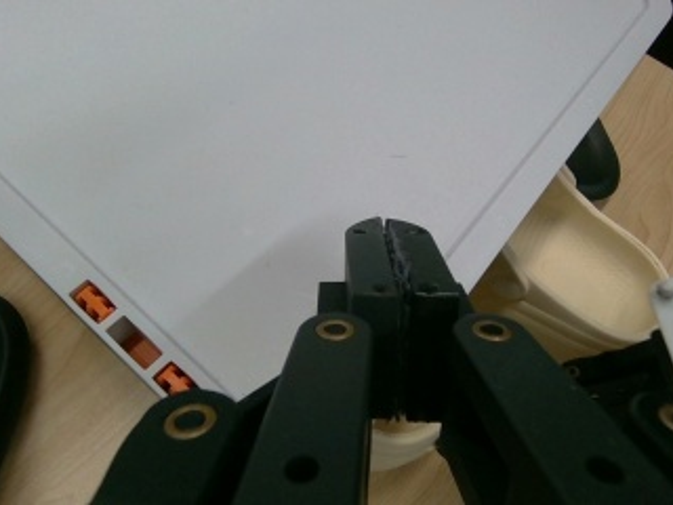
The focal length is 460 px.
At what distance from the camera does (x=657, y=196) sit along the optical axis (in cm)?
36.9

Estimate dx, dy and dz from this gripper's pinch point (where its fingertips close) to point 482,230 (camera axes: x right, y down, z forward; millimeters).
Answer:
(29, -8, 12)

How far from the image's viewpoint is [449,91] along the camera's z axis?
0.480ft

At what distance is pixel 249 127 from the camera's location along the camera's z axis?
12.9 centimetres

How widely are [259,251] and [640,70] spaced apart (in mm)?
495

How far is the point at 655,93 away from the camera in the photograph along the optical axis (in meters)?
0.432

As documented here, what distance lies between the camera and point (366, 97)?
141 millimetres

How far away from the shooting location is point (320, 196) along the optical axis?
12.3cm

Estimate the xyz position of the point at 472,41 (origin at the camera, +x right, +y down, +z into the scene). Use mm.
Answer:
(47, -74, 159)

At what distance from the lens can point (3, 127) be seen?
11.8 centimetres

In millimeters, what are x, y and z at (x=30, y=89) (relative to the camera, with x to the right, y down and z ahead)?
(-84, -45, 124)

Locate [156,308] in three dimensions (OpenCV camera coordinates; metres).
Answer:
(-0.040, 0.013, 0.103)

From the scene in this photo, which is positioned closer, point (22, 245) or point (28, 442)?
point (22, 245)

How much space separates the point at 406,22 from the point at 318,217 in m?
0.086

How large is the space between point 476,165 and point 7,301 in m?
0.259

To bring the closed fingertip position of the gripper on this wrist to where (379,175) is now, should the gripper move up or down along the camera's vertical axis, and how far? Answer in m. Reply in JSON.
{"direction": "up", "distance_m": 0.024}

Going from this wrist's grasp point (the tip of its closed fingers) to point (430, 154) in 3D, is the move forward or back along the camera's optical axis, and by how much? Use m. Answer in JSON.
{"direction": "forward", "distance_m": 0.023}

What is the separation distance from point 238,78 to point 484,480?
122mm

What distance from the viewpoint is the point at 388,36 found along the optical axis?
15.4 centimetres

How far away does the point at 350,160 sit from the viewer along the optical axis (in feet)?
0.425

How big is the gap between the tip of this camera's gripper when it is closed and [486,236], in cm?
3.3

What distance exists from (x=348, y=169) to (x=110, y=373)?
20.2 cm

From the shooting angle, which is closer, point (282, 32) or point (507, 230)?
point (507, 230)

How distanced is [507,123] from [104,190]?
4.67 inches

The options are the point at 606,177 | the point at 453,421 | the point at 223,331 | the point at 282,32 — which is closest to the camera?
the point at 453,421

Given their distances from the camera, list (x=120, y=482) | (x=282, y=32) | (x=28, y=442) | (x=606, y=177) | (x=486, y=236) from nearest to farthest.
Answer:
(x=120, y=482)
(x=486, y=236)
(x=282, y=32)
(x=28, y=442)
(x=606, y=177)
